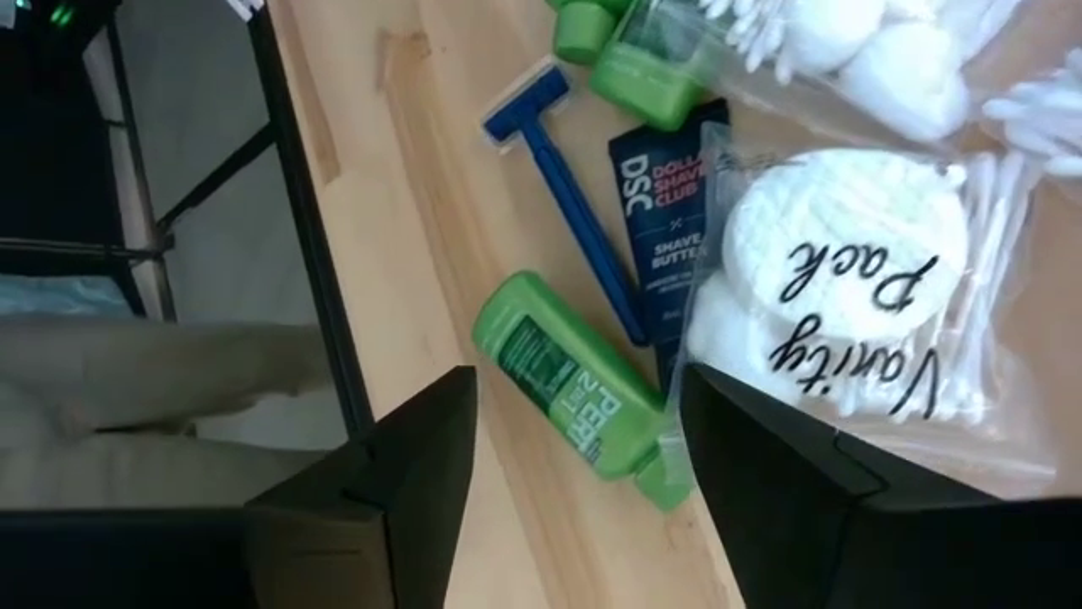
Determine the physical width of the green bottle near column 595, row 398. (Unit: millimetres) 34 millimetres, roughly.
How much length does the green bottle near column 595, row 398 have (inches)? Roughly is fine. Maybe 4 inches.
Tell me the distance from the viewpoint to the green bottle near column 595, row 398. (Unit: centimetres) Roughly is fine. Roughly 19 centimetres from the viewpoint.
